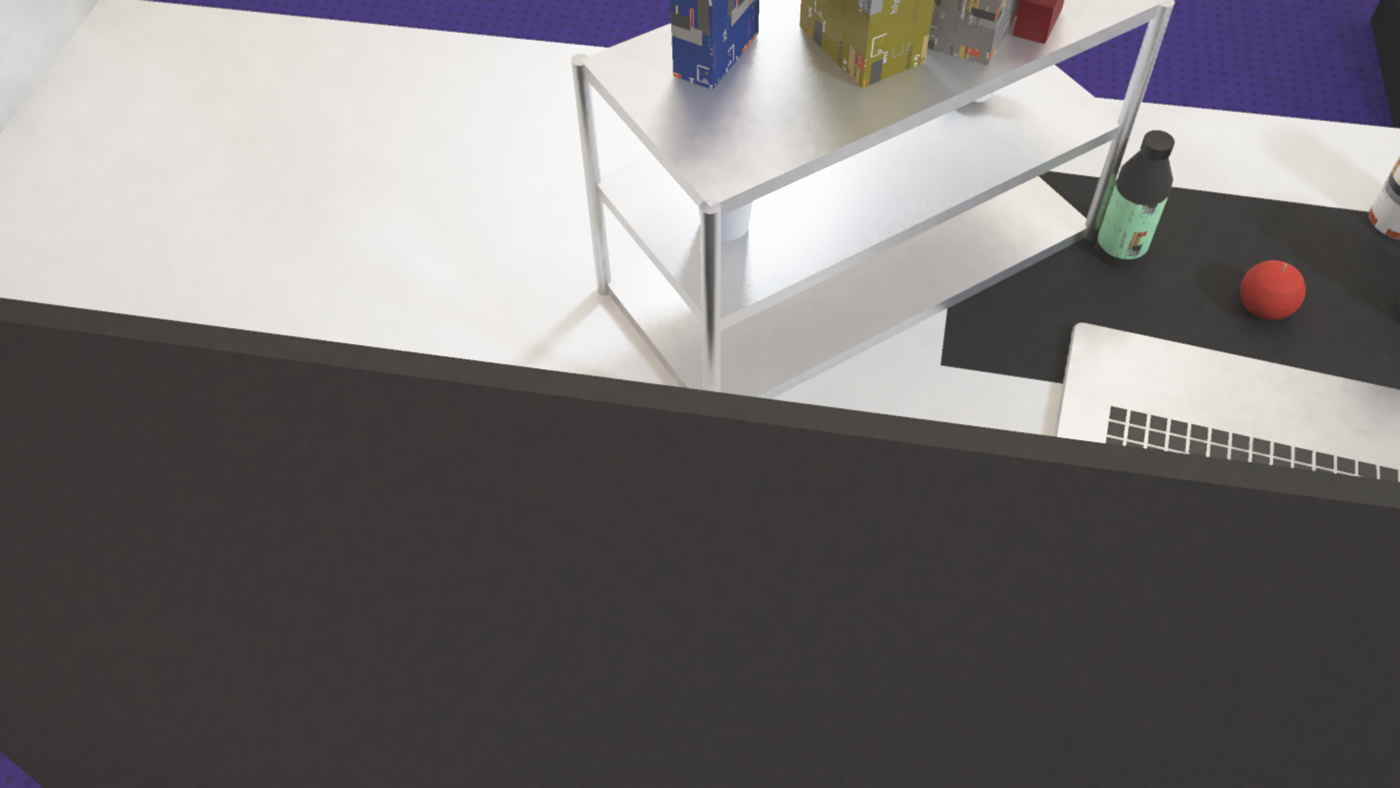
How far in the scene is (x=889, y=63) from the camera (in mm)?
1095

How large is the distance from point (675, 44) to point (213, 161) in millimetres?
681

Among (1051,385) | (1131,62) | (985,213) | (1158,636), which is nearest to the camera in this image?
(1158,636)

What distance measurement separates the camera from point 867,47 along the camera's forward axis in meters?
1.066

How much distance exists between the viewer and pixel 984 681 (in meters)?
1.061

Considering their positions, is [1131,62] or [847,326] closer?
[847,326]

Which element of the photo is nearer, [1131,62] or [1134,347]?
[1134,347]

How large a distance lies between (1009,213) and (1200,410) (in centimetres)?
30.2

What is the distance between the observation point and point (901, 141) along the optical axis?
4.162ft

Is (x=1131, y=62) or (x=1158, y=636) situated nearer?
(x=1158, y=636)

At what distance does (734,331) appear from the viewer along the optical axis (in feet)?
4.301

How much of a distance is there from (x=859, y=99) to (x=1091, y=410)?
39.3cm

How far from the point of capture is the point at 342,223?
143.3 cm

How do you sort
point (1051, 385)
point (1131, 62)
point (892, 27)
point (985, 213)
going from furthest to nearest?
point (1131, 62), point (985, 213), point (1051, 385), point (892, 27)

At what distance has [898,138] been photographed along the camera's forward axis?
1271mm

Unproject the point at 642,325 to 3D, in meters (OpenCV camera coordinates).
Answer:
(-0.058, -0.070, 1.317)

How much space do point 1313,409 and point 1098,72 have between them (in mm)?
1872

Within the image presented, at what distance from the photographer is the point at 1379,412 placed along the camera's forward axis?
1245mm

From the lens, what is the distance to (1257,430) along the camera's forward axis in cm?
123.4

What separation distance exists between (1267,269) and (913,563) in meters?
0.608

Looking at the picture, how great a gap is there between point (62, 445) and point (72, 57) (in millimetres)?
805

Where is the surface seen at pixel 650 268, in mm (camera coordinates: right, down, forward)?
(-52, -132, 1364)

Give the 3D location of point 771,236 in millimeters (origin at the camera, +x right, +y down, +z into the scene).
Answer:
(66, -145, 1194)
